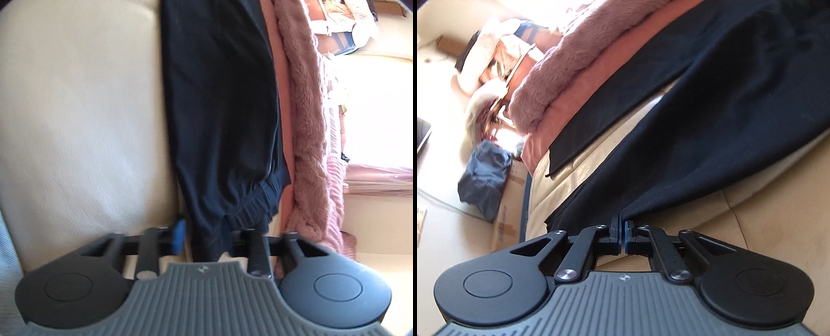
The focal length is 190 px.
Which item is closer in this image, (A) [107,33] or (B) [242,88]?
(A) [107,33]

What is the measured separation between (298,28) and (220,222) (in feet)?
1.809

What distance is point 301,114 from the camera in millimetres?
436

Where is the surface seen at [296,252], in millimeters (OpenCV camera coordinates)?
(38, 33, 70)

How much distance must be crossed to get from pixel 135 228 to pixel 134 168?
0.042 m

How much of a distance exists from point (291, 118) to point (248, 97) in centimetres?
31.0

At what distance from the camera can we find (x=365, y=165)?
1676 mm

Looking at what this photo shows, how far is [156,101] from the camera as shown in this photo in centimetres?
13.7

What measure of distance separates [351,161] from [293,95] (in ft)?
6.724

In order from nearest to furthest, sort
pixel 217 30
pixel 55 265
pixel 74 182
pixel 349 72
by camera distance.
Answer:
pixel 55 265
pixel 74 182
pixel 217 30
pixel 349 72

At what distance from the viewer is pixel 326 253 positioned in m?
0.066

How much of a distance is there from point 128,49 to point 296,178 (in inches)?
19.33

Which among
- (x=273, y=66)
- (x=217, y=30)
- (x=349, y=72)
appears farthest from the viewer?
(x=349, y=72)

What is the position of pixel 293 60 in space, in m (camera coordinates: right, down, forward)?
(0.228, -0.302, 0.406)

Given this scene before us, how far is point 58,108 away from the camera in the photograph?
80mm

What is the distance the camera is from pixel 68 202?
88 millimetres

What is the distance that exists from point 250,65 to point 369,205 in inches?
94.60

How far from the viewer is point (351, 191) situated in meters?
1.759

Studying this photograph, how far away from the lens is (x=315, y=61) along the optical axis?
0.396 m

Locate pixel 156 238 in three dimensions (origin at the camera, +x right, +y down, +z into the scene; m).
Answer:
(-0.024, 0.031, 0.087)

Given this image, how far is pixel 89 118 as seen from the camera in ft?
0.318

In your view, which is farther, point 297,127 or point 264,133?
point 297,127
